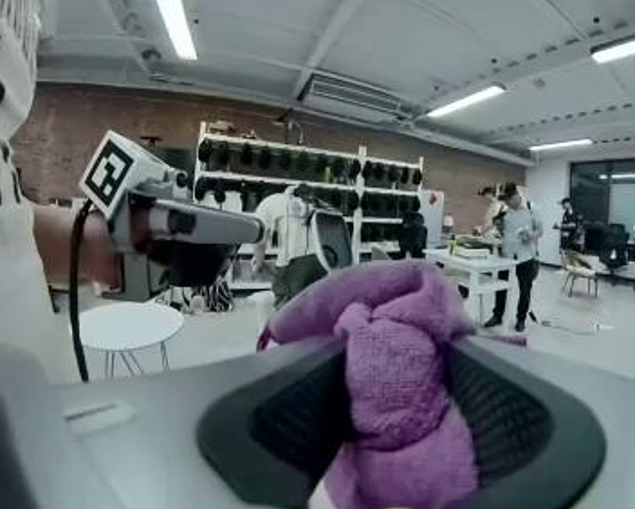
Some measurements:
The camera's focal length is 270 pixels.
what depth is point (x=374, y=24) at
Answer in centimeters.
195.1
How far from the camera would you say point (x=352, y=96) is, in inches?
125.3
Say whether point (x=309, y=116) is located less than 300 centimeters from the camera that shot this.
No
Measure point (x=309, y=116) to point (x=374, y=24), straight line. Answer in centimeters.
198.0
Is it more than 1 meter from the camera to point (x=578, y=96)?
Yes
